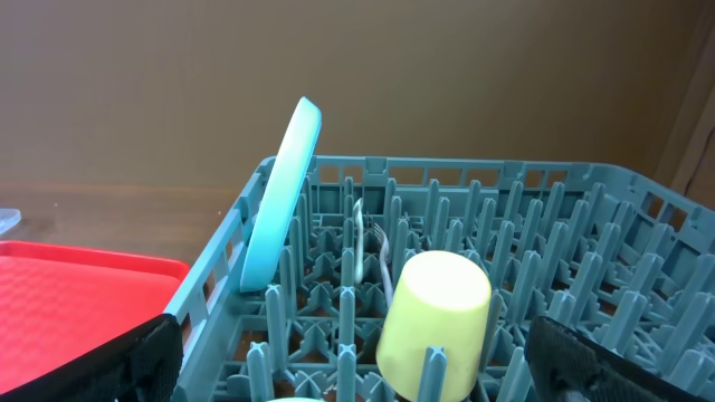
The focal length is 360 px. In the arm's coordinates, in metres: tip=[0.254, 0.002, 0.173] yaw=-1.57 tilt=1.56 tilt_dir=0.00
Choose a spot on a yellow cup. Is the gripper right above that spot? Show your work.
Yellow cup: at (438, 313)
Where the gripper would land: below the picture
Error right in the picture ≈ 0.053 m
Error up in the picture ≈ 0.096 m
Picture right, in the arm's axes = (cos(yaw), sin(yaw)) = (cos(-1.57), sin(-1.57)) = (0.001, -1.000)
Picture up, in the arm's axes = (-sin(yaw), cos(yaw)) = (1.000, 0.001)
Move = error right · picture right + error up · picture up = 0.053 · (0.001, -1.000) + 0.096 · (1.000, 0.001) = (0.096, -0.053) m
New position = tip + move = (0.254, 0.002) + (0.096, -0.053) = (0.350, -0.051) m
Distance to move = √(0.096² + (-0.053)²) = 0.110 m
Lined up (within 0.02 m)? 0.110 ≥ 0.02, so no
